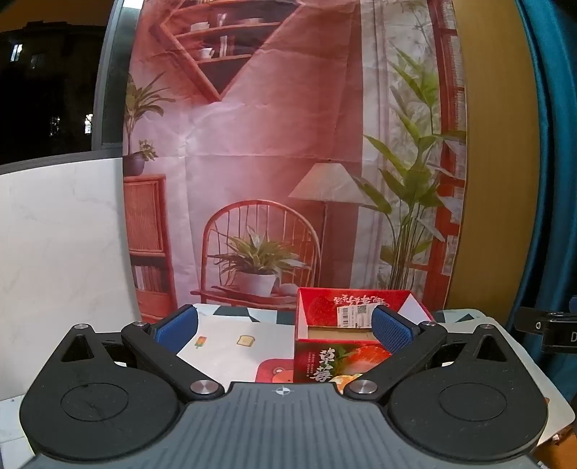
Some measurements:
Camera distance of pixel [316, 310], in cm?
~67 centimetres.
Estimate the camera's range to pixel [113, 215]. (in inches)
~39 inches.
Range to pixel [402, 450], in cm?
~4 centimetres.
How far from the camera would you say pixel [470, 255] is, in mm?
~788 millimetres.
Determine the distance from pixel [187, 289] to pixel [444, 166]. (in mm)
~992 millimetres.
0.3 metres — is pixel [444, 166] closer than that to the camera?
No.
